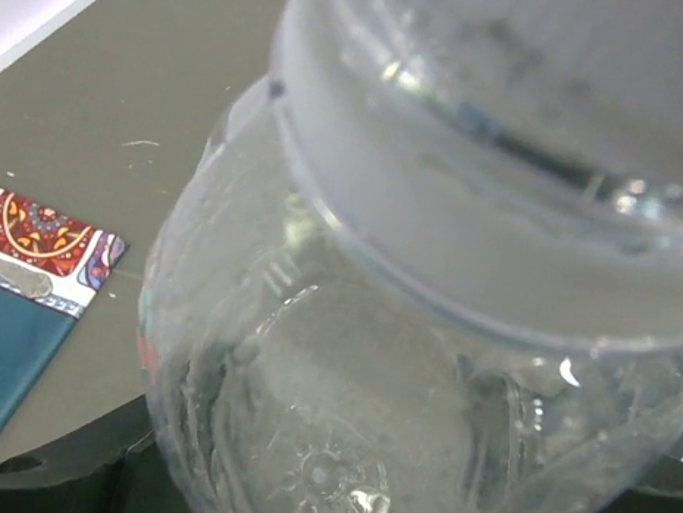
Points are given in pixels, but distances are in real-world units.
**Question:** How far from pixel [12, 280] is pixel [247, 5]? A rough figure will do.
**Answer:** approx. 41 cm

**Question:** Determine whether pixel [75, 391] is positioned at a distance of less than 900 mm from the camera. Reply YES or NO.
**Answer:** YES

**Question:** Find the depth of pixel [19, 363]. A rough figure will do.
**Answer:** approx. 50 cm

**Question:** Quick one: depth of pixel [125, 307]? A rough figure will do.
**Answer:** approx. 53 cm

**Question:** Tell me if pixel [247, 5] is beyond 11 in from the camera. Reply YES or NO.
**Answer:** YES

